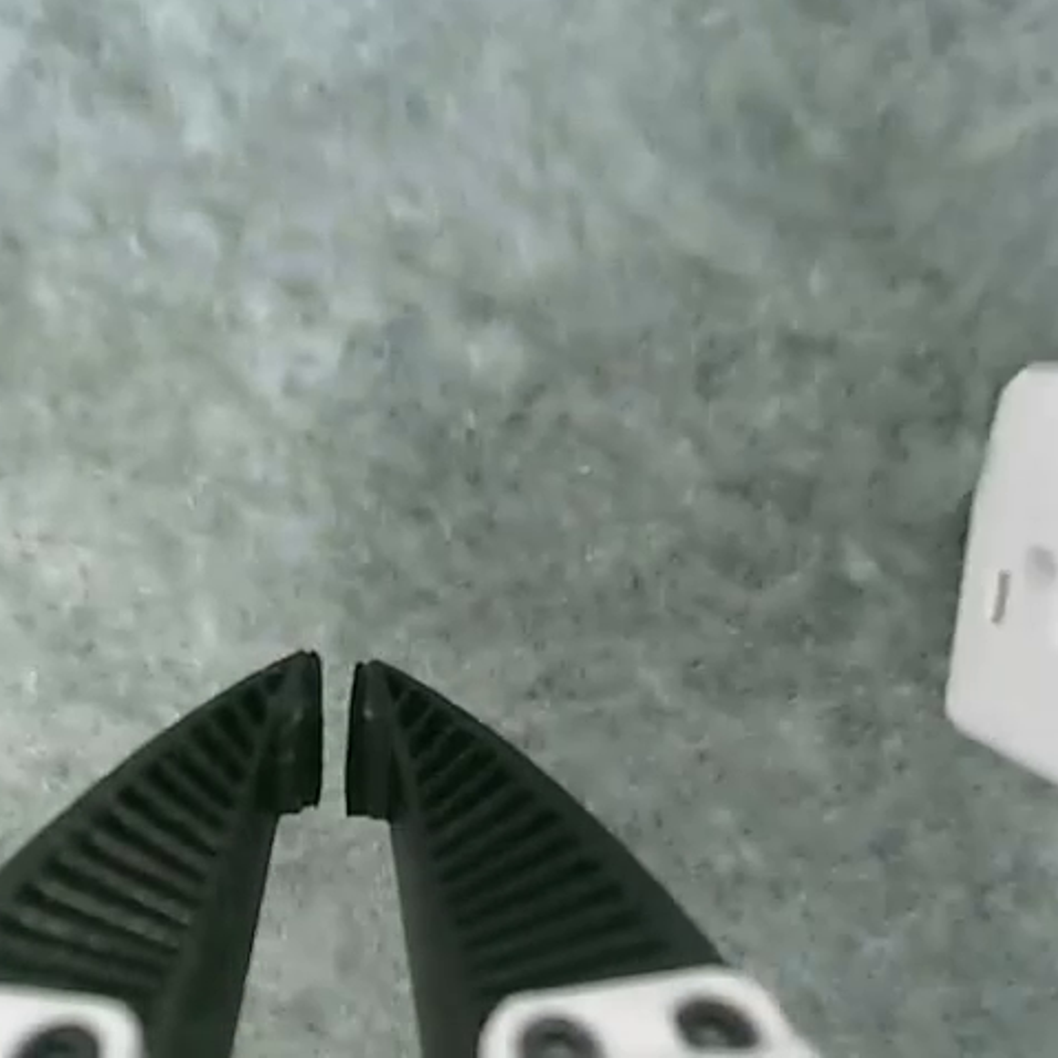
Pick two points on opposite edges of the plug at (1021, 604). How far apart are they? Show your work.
Real span ≈ 5.0 cm
Endpoints: (1021, 372), (1021, 765)
Span in the image = 765 − 372 = 393 px
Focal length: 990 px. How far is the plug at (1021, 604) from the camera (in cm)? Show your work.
Distance from the camera = focal length × real span / span in the image = 990 × 5.0 / 393 = 12.6 cm
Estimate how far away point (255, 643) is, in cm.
14.1
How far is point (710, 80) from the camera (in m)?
0.128
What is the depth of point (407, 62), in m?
0.128
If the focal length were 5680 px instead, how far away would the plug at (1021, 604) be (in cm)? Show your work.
Distance from the camera = focal length × real span / span in the image = 5680 × 5.0 / 393 = 72.3 cm
